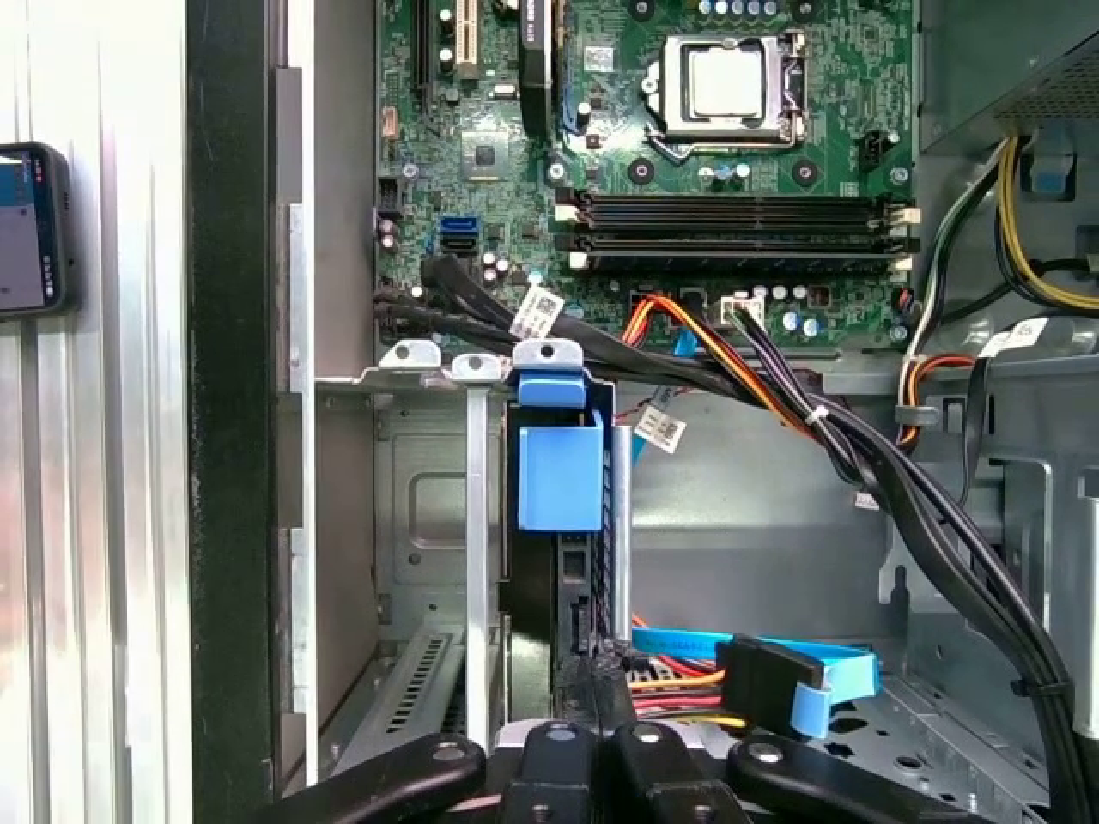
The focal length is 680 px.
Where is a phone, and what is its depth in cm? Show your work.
Position in the image: (36, 256)
Opposite edges: (37, 143), (37, 315)
Size in the image = 315 - 143 = 172 px
Actual size ≈ 7.9 cm
Depth = focal length * actual size / size in the image = 680 * 7.9 / 172 = 31.2 cm
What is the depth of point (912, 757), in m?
0.235
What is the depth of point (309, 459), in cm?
15.9
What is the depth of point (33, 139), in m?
0.321
